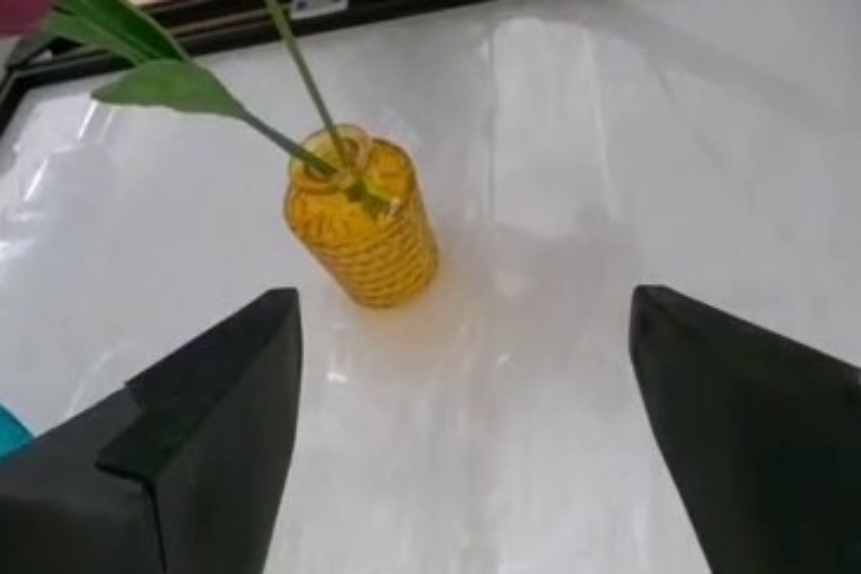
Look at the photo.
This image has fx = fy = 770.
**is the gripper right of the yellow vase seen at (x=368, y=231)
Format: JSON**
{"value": true}

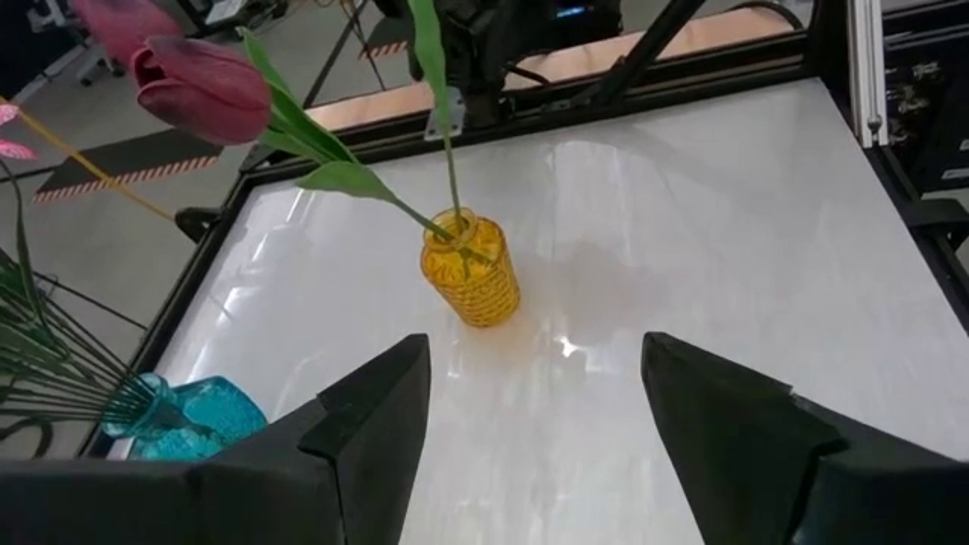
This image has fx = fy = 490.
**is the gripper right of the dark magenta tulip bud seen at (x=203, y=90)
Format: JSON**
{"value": true}

